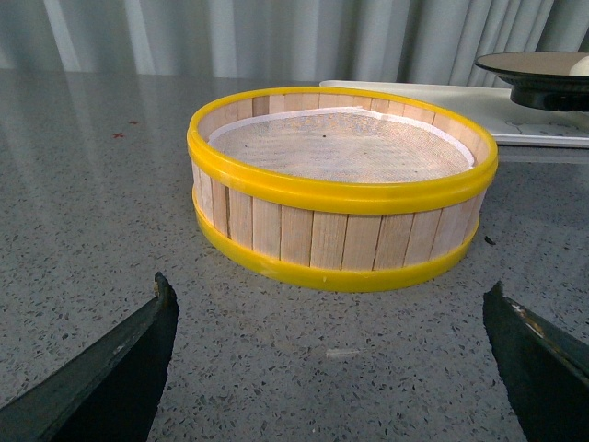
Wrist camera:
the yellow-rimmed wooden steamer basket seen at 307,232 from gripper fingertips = 9.3 centimetres.
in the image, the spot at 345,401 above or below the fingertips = Below.
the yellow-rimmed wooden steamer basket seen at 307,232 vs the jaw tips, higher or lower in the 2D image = Higher.
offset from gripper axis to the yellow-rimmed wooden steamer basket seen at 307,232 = Left 0.1 centimetres, down 3.0 centimetres.
